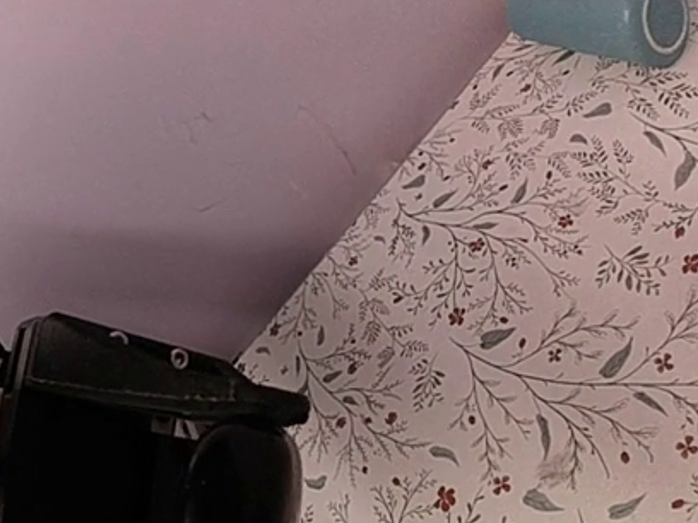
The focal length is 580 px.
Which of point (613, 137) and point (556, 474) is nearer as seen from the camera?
point (556, 474)

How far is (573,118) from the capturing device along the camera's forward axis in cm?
54.8

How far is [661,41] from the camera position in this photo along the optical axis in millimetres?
465

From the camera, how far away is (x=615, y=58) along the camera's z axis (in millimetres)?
524

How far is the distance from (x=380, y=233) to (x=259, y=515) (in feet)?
1.83

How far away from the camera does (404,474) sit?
1.442 ft

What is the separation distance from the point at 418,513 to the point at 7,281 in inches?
20.54

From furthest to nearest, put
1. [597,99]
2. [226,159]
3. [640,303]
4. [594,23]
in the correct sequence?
[226,159] > [597,99] > [594,23] > [640,303]

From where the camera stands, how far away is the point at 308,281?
689 mm

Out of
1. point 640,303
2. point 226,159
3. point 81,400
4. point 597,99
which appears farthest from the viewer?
point 226,159

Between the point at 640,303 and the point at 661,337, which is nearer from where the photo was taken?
the point at 661,337

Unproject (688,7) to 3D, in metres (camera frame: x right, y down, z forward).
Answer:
(0.333, -0.243, 0.465)

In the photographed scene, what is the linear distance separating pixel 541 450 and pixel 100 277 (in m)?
0.53

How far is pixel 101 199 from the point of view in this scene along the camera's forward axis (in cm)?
62.7

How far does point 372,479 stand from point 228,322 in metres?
0.36

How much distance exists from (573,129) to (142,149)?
466 mm

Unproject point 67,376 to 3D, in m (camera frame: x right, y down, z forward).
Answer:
(-0.071, 0.029, 0.135)

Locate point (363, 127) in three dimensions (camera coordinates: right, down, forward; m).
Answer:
(0.020, -0.174, 0.747)

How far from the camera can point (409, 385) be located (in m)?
0.49

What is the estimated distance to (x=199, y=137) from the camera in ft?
2.16

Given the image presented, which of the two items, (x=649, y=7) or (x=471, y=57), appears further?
(x=471, y=57)

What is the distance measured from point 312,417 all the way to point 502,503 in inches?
9.00

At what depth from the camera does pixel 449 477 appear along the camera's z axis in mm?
412
